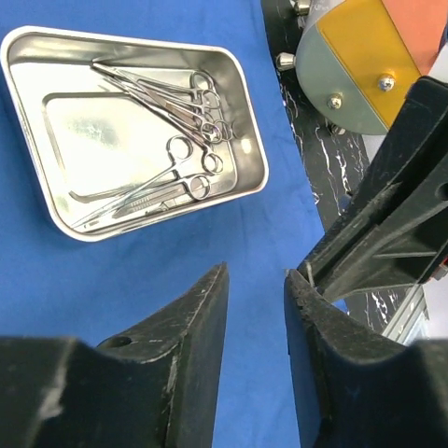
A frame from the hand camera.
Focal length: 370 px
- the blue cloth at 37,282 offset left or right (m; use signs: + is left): +0.168
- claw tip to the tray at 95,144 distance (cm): 24.4
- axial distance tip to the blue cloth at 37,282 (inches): 2.5
